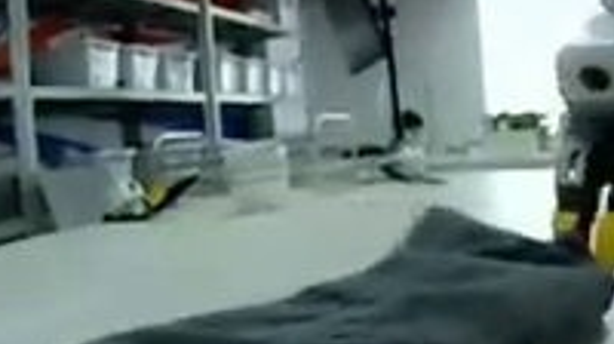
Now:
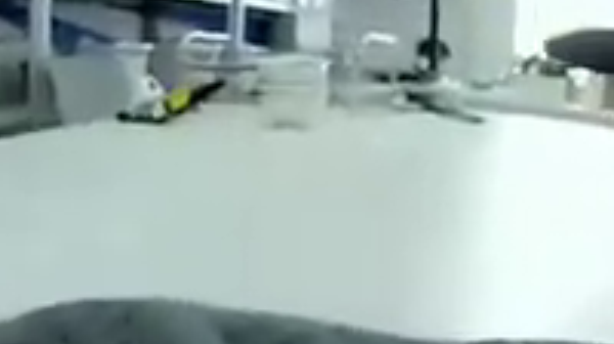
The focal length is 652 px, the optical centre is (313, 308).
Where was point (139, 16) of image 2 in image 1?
[120, 124]
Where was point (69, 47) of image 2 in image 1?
[55, 159]
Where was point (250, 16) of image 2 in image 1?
[226, 112]
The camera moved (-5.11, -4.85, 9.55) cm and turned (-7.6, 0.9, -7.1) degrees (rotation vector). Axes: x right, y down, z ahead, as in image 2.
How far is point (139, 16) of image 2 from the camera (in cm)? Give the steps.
Same point in image 1: (120, 124)
Lens distortion: too large to triangulate
Depth ~ 357.0 cm
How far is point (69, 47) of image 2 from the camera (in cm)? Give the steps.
Same point in image 1: (55, 159)
Lens distortion: too large to triangulate
Depth ~ 314.0 cm
